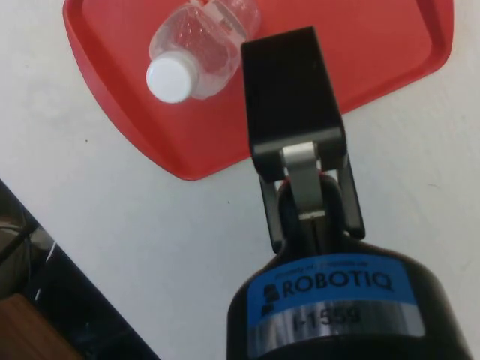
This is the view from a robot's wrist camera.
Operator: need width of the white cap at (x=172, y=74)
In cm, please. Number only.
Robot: 3.4
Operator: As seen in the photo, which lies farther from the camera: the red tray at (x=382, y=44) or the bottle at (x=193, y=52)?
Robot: red tray
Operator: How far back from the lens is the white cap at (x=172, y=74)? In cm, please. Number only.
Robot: 30.0
